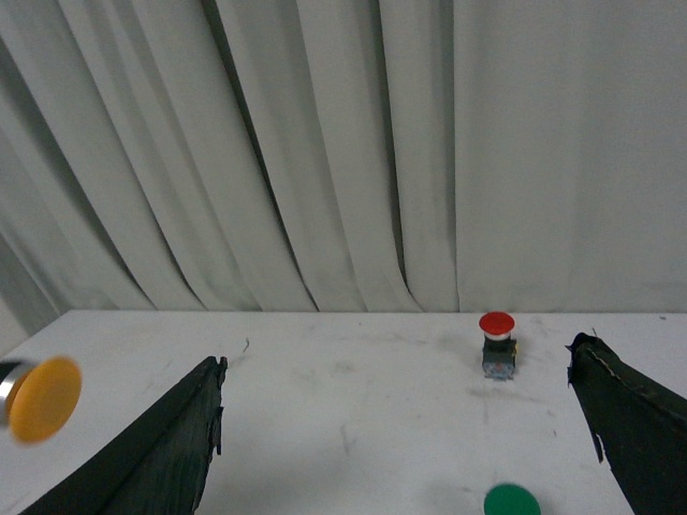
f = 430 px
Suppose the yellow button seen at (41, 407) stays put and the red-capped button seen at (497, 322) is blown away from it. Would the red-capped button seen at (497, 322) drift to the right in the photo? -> yes
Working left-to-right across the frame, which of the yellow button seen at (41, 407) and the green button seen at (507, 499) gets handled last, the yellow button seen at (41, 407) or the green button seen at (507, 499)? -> the green button
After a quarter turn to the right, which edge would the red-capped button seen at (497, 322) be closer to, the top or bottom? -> bottom
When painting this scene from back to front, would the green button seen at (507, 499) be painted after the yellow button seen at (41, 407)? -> no
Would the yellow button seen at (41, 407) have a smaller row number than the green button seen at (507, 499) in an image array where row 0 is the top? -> yes
